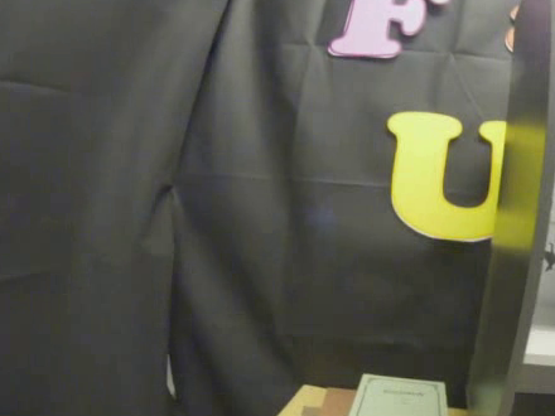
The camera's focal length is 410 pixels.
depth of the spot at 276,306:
0.935 metres.
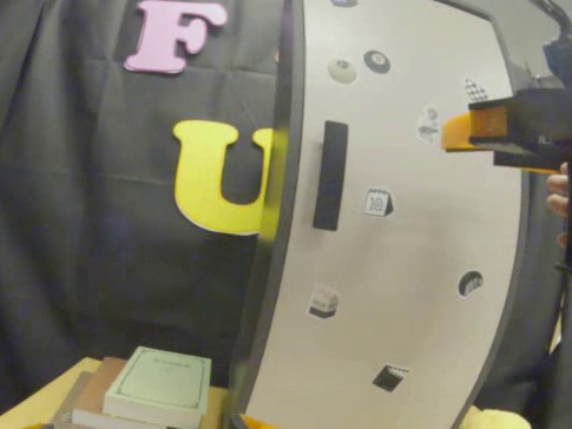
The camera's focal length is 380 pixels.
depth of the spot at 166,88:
1.027 metres.
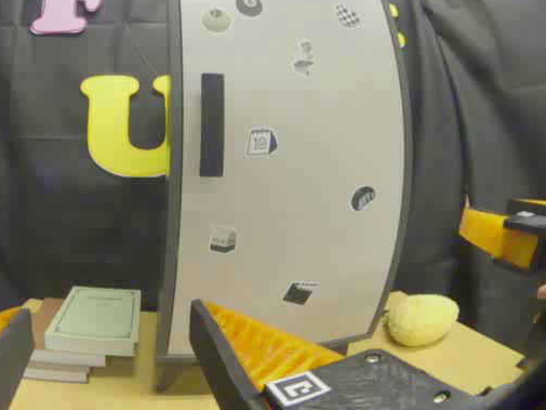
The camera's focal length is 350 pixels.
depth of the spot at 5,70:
0.737 metres.
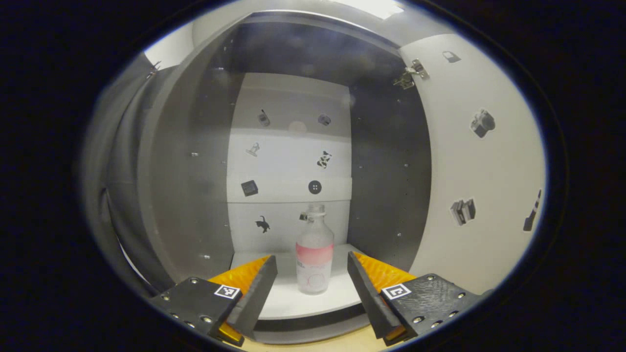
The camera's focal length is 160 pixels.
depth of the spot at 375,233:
0.352 metres.
